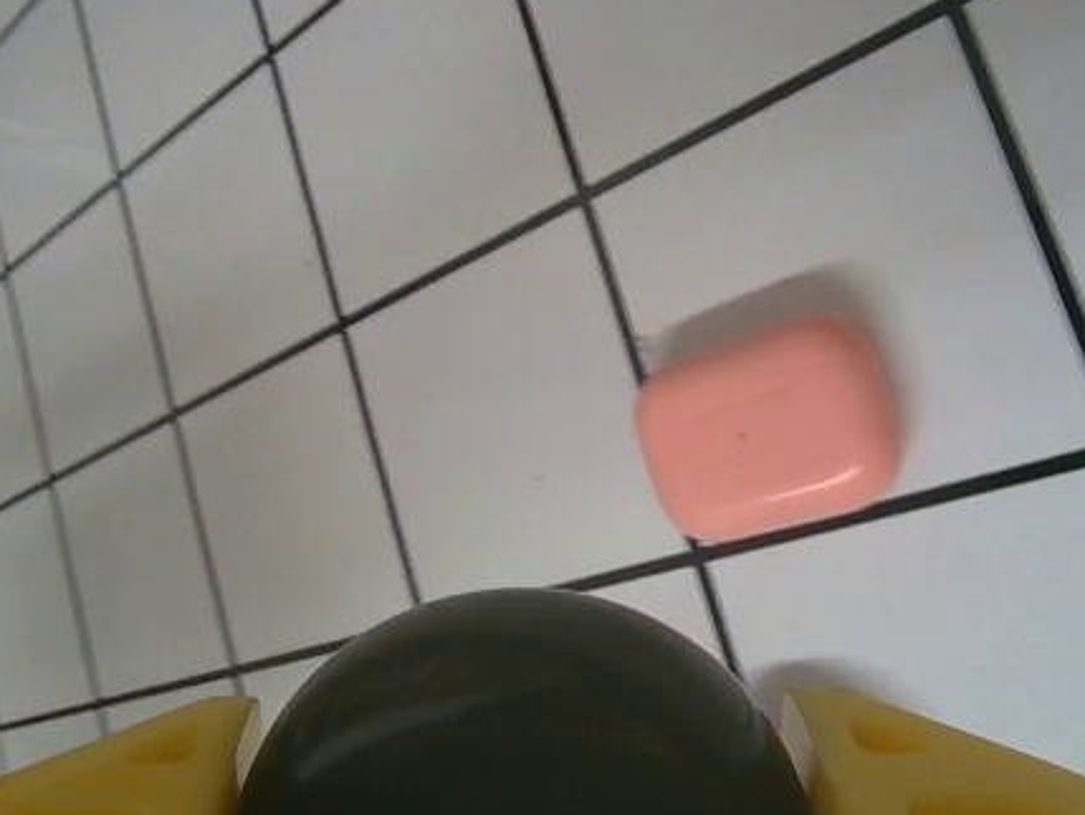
Pulling the pink case located at (x=767, y=434) toward the side edge of the photo it's farthest from: right or left? -> left
Ignoring the half of the frame that the pink case located at (x=767, y=434) is in, which half remains to look at, right or left? -> left
